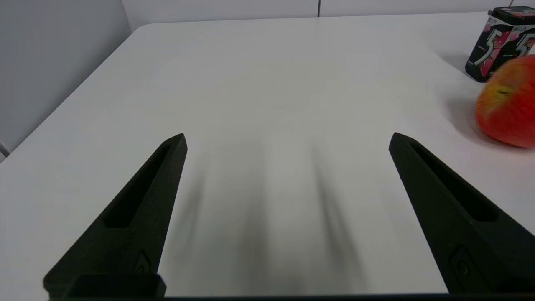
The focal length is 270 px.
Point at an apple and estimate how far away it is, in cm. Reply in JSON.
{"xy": [507, 102], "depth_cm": 23.9}
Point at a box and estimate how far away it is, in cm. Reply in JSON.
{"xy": [499, 44], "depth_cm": 32.8}
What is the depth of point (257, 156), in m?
0.266
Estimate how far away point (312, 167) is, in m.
0.252
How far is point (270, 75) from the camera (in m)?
0.389
